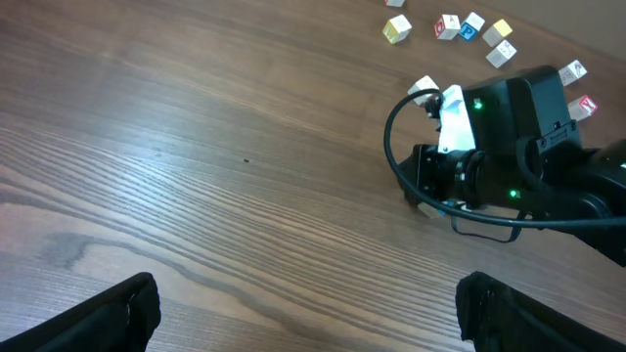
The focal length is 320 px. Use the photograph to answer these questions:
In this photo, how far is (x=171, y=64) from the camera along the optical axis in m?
0.463

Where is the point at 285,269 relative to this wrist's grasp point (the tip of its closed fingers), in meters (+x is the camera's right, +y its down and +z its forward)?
(-0.037, 0.087, 0.319)

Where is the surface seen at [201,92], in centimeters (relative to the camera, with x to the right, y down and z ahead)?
(-16.4, -12.2, 45.9)

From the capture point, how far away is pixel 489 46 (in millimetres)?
586

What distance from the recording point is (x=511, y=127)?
0.855 feet

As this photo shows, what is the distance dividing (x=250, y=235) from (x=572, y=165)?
0.343 m

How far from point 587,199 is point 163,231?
16.64 inches

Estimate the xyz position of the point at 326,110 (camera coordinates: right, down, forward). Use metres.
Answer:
(0.018, -0.103, 0.488)

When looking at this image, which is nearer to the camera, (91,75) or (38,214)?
(38,214)

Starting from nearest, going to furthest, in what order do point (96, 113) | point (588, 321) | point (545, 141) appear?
point (545, 141)
point (96, 113)
point (588, 321)

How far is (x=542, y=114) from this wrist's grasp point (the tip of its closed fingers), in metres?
0.246

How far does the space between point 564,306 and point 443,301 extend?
0.654ft

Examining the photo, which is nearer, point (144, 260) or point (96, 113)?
point (144, 260)

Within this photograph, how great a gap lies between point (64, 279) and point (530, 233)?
64.5cm

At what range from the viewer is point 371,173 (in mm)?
473

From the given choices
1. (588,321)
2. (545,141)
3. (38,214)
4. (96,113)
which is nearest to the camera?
(545,141)

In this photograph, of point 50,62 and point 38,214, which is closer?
point 38,214

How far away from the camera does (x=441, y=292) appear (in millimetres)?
443

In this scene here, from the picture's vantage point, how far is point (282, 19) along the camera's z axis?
1.702 feet

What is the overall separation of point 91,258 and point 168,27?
0.342 m

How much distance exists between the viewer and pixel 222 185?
0.429 m

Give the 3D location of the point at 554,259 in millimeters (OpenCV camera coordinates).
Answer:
(374, 129, 490)

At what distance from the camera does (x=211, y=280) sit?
394 mm

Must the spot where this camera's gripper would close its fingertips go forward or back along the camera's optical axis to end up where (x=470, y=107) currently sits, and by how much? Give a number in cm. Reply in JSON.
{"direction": "forward", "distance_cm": 18.4}

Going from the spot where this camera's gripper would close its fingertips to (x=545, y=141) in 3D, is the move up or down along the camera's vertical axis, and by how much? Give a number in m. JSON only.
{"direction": "up", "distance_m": 0.062}

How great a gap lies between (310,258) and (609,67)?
71.3cm

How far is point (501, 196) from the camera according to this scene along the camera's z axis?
0.947 ft
